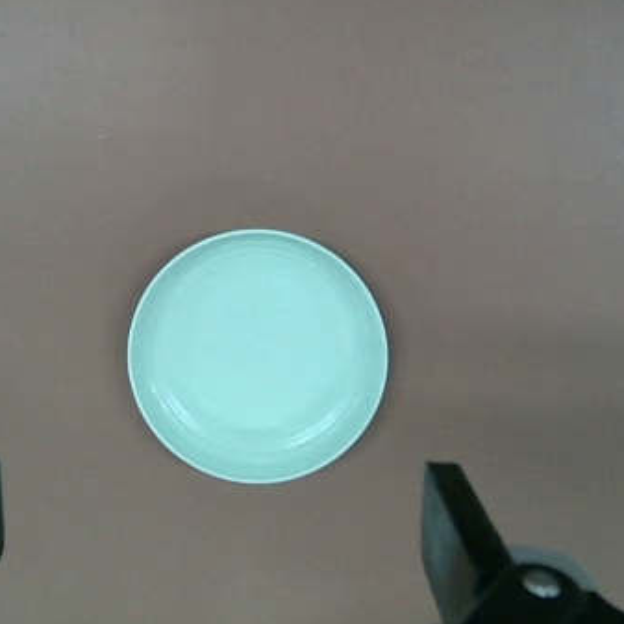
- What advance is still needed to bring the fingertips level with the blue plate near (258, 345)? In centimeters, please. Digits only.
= 39.1
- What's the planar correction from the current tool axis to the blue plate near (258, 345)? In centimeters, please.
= right 0.9 / down 8.6
